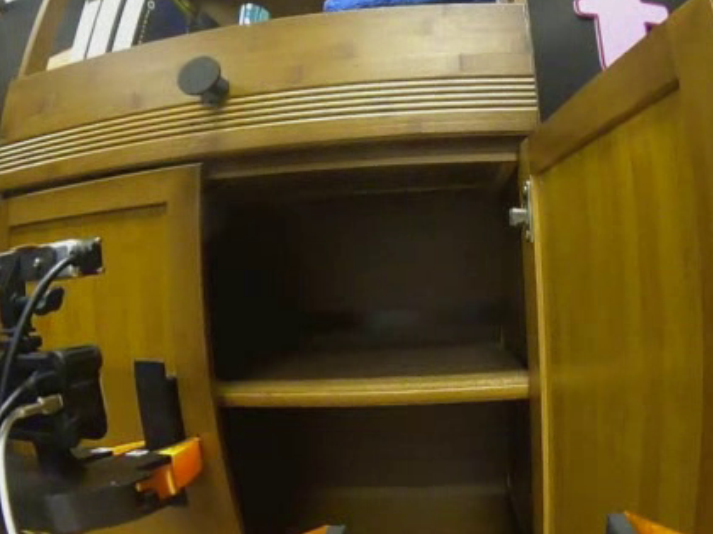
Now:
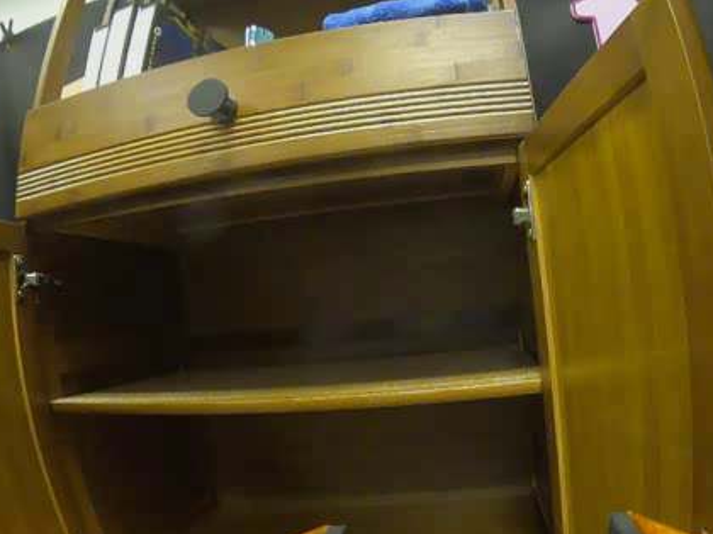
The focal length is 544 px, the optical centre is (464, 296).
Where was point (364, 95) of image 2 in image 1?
[362, 82]
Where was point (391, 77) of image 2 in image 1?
[391, 64]
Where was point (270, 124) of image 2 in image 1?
[262, 107]
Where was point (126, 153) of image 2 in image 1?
[110, 129]
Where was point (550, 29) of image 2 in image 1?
[553, 24]
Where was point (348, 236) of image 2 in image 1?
[333, 225]
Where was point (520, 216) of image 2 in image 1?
[517, 216]
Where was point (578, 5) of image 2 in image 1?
[581, 2]
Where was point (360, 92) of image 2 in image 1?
[358, 78]
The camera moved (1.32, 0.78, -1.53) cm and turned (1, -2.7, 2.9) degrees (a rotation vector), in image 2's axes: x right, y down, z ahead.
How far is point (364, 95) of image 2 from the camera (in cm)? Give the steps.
Same point in image 1: (362, 82)
Lens distortion: too large to triangulate
Depth ≈ 48.2 cm
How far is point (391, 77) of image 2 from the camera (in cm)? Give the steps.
Same point in image 1: (391, 64)
Lens distortion: too large to triangulate
Depth ≈ 48.3 cm
